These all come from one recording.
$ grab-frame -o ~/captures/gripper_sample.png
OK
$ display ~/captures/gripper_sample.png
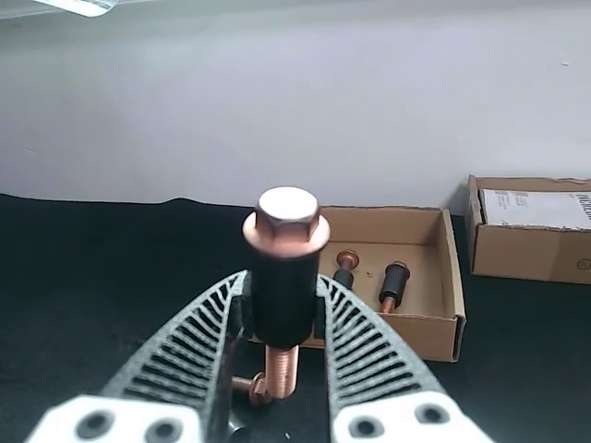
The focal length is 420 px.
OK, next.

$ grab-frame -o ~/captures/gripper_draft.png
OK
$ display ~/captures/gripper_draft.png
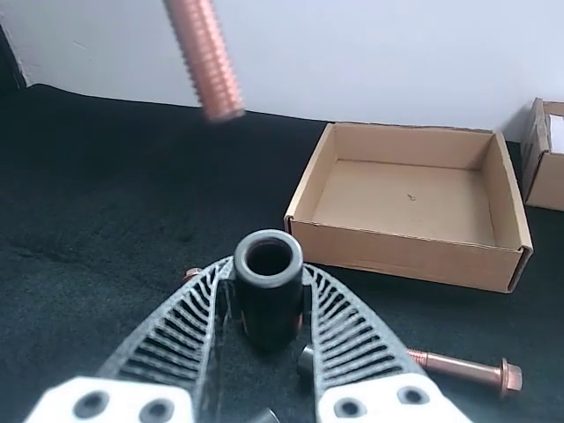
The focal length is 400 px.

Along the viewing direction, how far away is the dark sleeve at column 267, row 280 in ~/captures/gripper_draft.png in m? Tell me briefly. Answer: Maybe 0.11 metres.
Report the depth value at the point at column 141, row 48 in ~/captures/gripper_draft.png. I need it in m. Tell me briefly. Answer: Roughly 0.53 metres.
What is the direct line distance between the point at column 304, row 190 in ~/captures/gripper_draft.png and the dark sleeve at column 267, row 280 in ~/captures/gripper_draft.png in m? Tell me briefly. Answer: Straight line: 0.20 metres.
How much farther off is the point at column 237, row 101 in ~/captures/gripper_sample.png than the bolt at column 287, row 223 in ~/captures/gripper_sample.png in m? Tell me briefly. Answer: Around 0.36 metres, I think.
